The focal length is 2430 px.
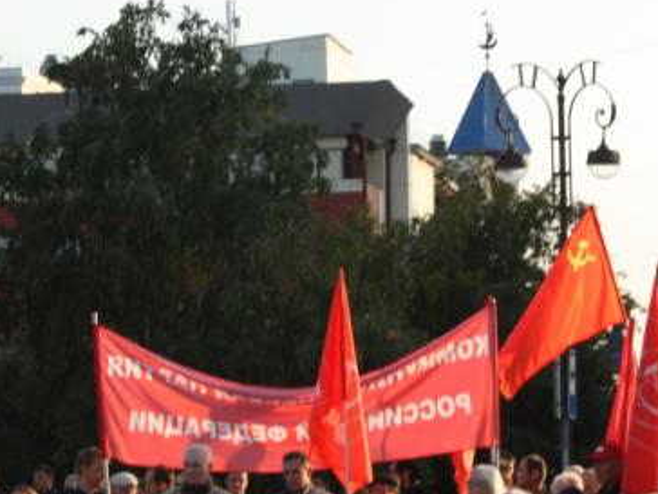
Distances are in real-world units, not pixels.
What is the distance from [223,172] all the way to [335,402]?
125 feet

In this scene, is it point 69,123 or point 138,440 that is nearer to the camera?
point 138,440

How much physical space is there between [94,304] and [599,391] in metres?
13.8

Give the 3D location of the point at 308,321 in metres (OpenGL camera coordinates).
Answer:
(-0.48, -1.71, -56.13)

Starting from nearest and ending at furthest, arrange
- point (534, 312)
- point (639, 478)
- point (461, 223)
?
1. point (639, 478)
2. point (534, 312)
3. point (461, 223)

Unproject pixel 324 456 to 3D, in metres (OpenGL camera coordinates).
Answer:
(-0.03, -1.58, -18.25)

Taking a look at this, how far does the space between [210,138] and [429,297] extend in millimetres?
14318

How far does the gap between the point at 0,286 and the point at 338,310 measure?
135ft

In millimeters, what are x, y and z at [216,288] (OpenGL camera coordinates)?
(-2632, -968, -56498)

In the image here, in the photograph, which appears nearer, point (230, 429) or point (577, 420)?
point (230, 429)

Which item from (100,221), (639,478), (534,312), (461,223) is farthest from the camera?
(461,223)

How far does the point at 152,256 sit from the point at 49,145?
3.89 m

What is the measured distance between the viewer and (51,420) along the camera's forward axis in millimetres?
59668

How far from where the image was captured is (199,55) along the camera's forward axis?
56.1 metres

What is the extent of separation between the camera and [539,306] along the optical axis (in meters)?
18.8

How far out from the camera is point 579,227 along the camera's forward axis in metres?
18.5

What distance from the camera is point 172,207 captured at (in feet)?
181

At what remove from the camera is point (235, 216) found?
182ft

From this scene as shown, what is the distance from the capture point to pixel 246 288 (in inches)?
2180

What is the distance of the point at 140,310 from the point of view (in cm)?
5599

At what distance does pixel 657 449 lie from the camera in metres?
15.9

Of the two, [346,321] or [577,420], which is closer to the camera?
[346,321]

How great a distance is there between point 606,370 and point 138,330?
1266 cm
